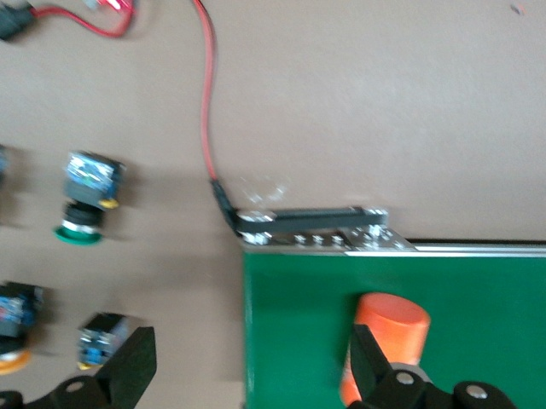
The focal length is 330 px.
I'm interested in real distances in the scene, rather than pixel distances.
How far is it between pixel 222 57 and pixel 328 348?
0.259 metres

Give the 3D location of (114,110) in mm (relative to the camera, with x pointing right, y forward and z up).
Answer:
(-143, 291, 87)

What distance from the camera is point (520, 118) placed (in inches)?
11.71

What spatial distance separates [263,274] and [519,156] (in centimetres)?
26.1

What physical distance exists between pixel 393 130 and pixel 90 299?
33.6 centimetres

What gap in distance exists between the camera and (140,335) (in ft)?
0.453

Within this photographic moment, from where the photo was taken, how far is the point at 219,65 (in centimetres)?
28.4

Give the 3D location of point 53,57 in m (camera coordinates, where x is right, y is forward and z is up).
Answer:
(-0.190, 0.280, 0.129)

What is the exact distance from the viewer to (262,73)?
286mm

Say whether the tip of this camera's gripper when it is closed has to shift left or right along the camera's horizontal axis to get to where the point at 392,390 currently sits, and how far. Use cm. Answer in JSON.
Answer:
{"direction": "right", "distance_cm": 4.6}

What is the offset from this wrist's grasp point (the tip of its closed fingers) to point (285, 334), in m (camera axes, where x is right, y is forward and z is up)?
(0.018, 0.101, -0.039)

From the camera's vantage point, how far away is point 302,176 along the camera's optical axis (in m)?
0.306

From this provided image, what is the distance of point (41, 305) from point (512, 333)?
1.421 ft

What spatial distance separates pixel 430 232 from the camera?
0.319 metres

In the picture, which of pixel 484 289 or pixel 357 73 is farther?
pixel 357 73

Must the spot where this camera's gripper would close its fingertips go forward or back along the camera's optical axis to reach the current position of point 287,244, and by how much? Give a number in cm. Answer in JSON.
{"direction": "forward", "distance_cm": 8.8}

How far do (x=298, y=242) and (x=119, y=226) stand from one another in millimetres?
177

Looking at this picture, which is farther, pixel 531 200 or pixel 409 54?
pixel 531 200

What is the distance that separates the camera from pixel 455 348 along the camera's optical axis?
0.878ft

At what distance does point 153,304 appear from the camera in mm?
331

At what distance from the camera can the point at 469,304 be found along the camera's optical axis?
0.857ft

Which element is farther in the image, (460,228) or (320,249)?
(460,228)

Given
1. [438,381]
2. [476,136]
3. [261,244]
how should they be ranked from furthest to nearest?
[476,136] → [438,381] → [261,244]

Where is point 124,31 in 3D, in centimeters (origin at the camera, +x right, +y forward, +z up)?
(-12.8, 27.6, 15.0)

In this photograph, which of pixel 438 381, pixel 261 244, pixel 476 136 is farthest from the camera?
pixel 476 136

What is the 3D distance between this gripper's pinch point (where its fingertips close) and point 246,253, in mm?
92

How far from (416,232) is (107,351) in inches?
12.34
